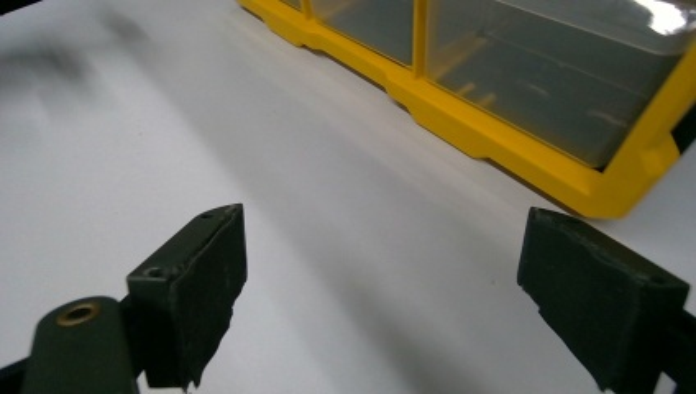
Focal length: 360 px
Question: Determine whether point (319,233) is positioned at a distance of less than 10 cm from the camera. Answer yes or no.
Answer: No

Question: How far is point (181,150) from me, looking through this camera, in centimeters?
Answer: 25.5 cm

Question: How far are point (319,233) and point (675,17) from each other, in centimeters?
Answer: 16.8 cm

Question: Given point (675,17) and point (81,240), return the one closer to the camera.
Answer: Point (675,17)

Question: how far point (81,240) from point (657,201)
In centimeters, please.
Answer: 32.8 cm

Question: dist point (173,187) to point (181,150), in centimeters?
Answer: 3.5 cm

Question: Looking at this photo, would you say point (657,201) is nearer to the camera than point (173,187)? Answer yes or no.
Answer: Yes

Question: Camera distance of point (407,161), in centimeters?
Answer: 22.0 cm

